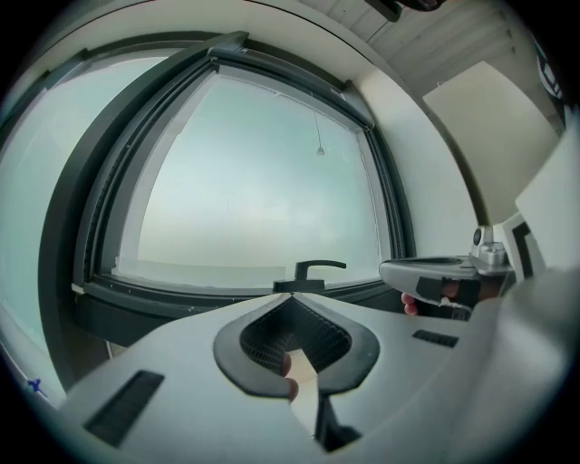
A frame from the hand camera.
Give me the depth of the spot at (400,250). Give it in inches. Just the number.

16.3

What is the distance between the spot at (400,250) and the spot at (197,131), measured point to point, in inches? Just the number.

28.8

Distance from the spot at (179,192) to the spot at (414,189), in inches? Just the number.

30.6

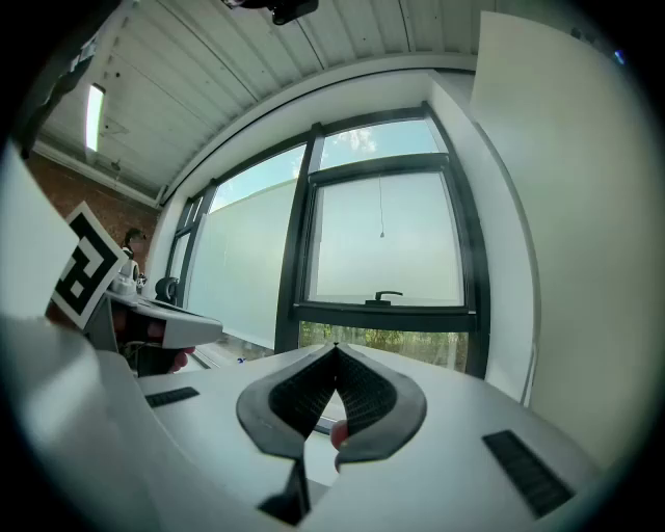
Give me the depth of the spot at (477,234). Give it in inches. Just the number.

20.9

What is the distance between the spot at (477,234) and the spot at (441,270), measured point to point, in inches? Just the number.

9.1

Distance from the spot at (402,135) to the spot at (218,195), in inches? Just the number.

84.3

